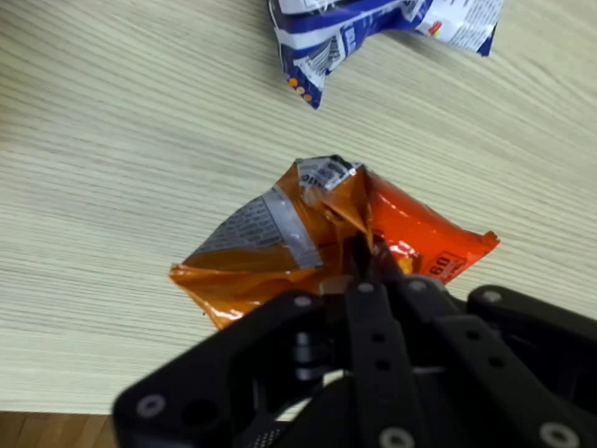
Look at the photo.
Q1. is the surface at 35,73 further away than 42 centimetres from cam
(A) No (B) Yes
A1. (A) No

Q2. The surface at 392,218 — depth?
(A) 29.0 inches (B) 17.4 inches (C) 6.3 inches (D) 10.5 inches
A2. (C) 6.3 inches

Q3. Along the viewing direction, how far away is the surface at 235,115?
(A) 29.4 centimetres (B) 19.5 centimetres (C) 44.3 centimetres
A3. (A) 29.4 centimetres

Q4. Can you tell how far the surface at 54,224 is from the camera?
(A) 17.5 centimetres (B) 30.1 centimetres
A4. (B) 30.1 centimetres

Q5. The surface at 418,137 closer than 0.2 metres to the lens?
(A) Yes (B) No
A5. (B) No

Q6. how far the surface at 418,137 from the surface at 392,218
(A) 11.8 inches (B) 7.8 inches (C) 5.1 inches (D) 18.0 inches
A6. (B) 7.8 inches

